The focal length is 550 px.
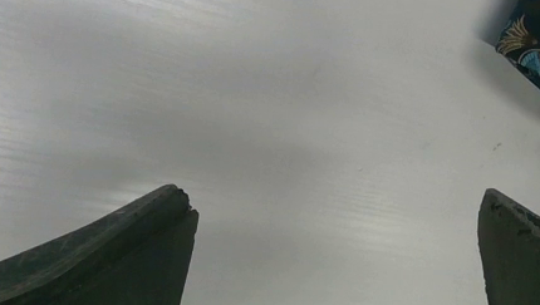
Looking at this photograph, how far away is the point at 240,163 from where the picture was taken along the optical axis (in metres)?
0.23

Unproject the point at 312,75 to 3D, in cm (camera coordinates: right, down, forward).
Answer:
(1.8, -3.2, 22.8)

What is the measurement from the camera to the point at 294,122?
0.23m

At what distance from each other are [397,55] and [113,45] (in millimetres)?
117

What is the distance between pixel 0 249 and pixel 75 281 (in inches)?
5.17

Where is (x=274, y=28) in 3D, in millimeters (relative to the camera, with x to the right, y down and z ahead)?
(2, -50, 217)

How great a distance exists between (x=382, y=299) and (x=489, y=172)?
0.279 feet

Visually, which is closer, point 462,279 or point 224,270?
point 224,270

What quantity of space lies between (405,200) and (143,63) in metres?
0.13

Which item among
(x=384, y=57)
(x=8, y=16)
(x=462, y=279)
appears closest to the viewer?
(x=8, y=16)

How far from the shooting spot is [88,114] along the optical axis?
0.20 metres

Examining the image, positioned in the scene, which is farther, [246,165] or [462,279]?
[462,279]

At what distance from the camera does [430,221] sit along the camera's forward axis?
0.873 ft

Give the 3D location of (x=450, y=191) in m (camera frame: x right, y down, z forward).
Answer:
(0.091, 0.020, 0.266)

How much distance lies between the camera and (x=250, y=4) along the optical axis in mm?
212

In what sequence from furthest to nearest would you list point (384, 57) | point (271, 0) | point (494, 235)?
point (384, 57) → point (271, 0) → point (494, 235)

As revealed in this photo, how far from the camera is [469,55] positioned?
24.9 centimetres

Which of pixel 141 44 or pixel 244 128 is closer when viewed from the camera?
pixel 141 44

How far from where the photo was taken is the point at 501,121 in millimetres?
265

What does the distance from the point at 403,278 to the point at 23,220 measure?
0.560 feet

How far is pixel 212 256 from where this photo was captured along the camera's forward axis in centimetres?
23.4

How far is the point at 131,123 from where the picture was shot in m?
0.21

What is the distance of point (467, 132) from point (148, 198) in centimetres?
17.9
